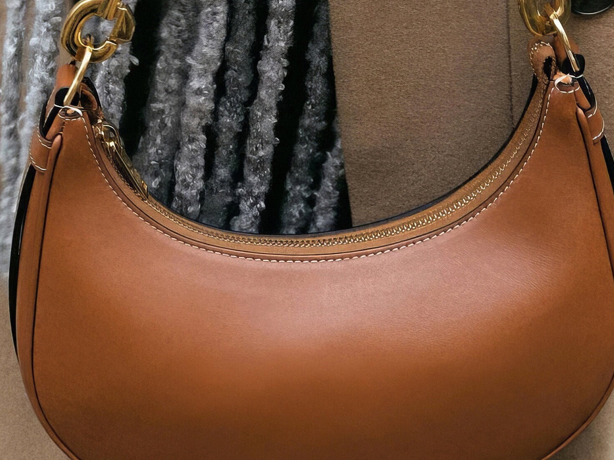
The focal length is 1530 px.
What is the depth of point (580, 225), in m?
0.570
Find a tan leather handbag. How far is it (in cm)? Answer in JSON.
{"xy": [334, 307], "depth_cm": 55.7}
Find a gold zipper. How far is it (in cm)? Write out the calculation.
Location: (334, 236)
Endpoints: (144, 199), (510, 169)
Apparent span = √((510 - 144)² + (199 - 169)²) = 367 px
True span ≈ 13.7 cm
Distance = focal length × true span / apparent span = 1530 × 13.7 / 367 = 57.1 cm
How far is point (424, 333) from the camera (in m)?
0.558
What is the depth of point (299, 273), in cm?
56.1
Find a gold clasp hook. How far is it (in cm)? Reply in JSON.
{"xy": [106, 7], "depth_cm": 57.0}
